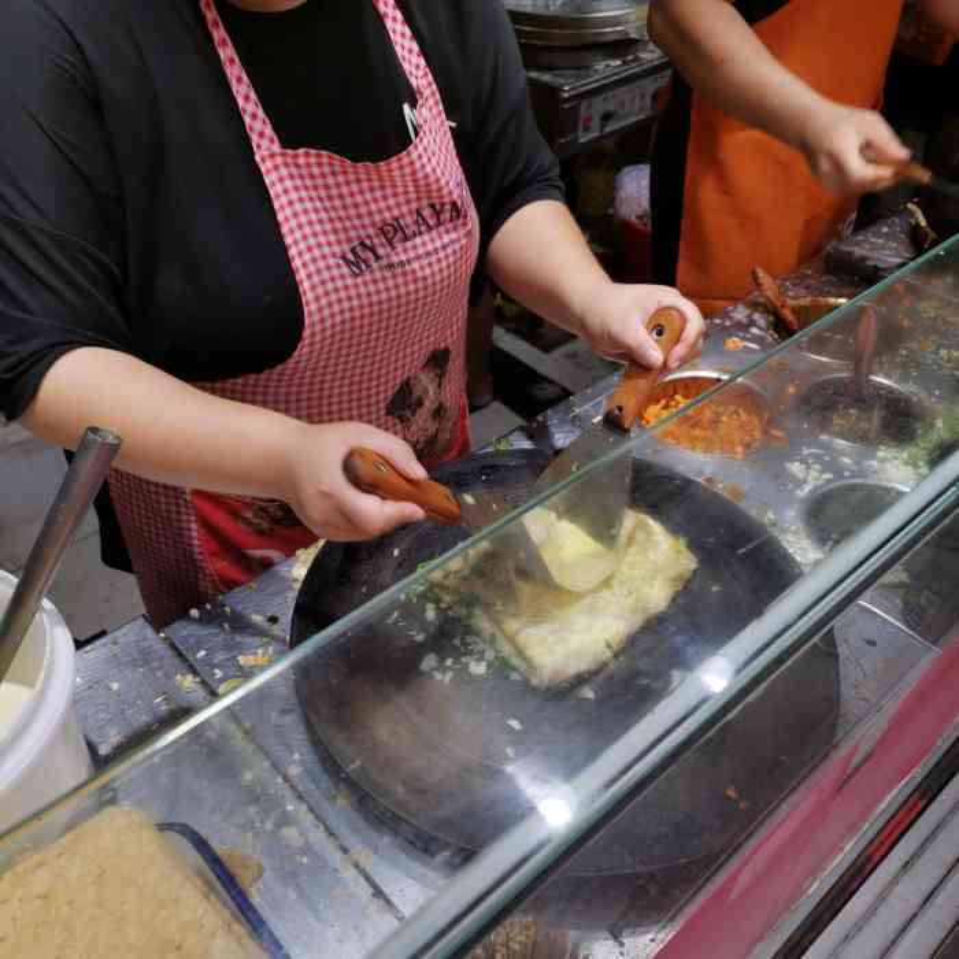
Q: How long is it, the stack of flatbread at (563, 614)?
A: 18.0cm.
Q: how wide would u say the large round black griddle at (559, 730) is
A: 40.3cm.
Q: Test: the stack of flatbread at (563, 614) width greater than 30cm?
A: No.
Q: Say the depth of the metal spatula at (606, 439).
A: 116.2cm.
